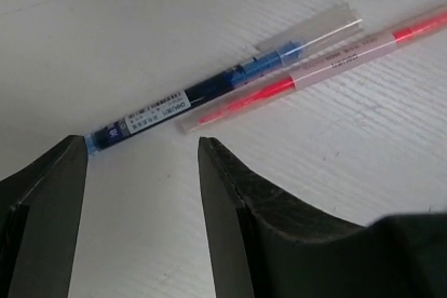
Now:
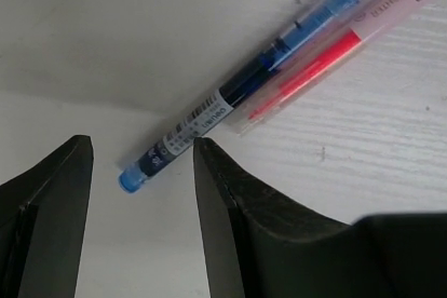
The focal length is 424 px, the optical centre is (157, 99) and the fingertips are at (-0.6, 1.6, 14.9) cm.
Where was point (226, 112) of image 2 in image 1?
[185, 107]
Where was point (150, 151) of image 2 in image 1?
[110, 125]
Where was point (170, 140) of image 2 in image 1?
[131, 118]
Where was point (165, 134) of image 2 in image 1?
[128, 113]
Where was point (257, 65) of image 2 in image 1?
[223, 79]
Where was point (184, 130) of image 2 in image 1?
[146, 112]
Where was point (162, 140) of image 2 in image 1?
[124, 118]
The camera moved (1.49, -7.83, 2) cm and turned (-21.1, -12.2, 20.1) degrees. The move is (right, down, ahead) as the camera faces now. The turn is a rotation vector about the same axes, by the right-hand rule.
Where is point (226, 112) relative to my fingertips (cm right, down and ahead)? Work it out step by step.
Same point in image 1: (185, 107)
Lens distortion: small
Corrected for the turn = (185, 107) rotated by (21.1, 12.2, -20.1) degrees = (254, -84)
Disparity in y = -84 - 112 = -196 px
Pixels from centre = -84 - 99 = -183 px
Depth = (focal length * move down - pixels from centre * move ahead) / disparity = (424 * (-7.83) - (-183) * 2) / (-196) = (-3319.92 - (-366)) / (-196) = -2953.92 / (-196) = 15.1 cm
Right of the camera = (x - centre x) * depth / focal length = (226 - 157) * 15.1 / 424 = 2.5 cm
Down from the camera = (y - centre y) * depth / focal length = (112 - 99) * 15.1 / 424 = 0.5 cm
From the fingertips = (right, down, depth) - fingertips = (2.5, 0.5, 15.1) - (-0.6, 1.6, 14.9) = (3.1, -1.1, 0.2) cm
Is that point where the fingertips would close? maybe
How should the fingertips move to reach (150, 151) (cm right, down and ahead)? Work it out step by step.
Same point in image 1: (110, 125)
Lens distortion: small
Corrected for the turn = (110, 125) rotated by (21.1, 12.2, -20.1) degrees = (184, -33)
Disparity in y = -33 - 151 = -184 px
Pixels from centre = -33 - 99 = -132 px
Depth = (focal length * move down - pixels from centre * move ahead) / disparity = (424 * (-7.83) - (-132) * 2) / (-184) = (-3319.92 - (-264)) / (-184) = -3055.92 / (-184) = 16.6 cm
Right of the camera = (x - centre x) * depth / focal length = (150 - 157) * 16.6 / 424 = -0.3 cm
Down from the camera = (y - centre y) * depth / focal length = (151 - 99) * 16.6 / 424 = 2.0 cm
From the fingertips = (right, down, depth) - fingertips = (-0.3, 2.0, 16.6) - (-0.6, 1.6, 14.9) = (0.3, 0.4, 1.7) cm
Is that point where the fingertips would close? maybe
